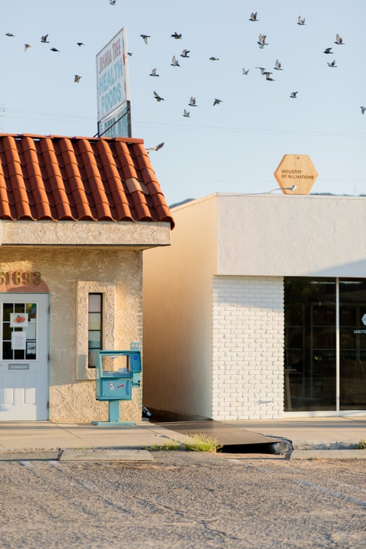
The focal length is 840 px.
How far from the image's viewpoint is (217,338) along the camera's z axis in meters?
16.0

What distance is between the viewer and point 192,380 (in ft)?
56.5

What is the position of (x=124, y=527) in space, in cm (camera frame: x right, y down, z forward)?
(-51, 220, 731)

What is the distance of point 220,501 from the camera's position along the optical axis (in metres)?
8.48

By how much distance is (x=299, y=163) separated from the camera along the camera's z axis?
61.3 feet

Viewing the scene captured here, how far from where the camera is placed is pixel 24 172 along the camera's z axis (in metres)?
14.8

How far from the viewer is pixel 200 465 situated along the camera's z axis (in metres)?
10.9

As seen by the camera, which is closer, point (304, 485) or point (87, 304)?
point (304, 485)

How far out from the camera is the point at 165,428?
47.0 feet

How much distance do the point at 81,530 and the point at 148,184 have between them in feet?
29.1

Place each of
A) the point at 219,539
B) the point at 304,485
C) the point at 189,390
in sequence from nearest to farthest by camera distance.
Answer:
the point at 219,539 → the point at 304,485 → the point at 189,390

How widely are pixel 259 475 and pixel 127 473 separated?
161cm

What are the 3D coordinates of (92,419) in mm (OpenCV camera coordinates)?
(-1613, 2583, 14993)

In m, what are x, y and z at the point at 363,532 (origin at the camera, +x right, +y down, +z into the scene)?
(1.55, 2.22, 7.21)

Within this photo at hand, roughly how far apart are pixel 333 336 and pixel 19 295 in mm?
6212

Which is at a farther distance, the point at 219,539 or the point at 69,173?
the point at 69,173

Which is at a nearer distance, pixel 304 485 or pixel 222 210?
pixel 304 485

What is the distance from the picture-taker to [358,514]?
7972 mm

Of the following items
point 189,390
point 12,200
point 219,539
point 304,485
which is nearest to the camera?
point 219,539

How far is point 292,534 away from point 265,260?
935 cm

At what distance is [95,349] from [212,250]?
2993mm

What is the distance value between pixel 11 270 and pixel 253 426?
5.10 m

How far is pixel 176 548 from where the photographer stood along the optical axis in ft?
21.7
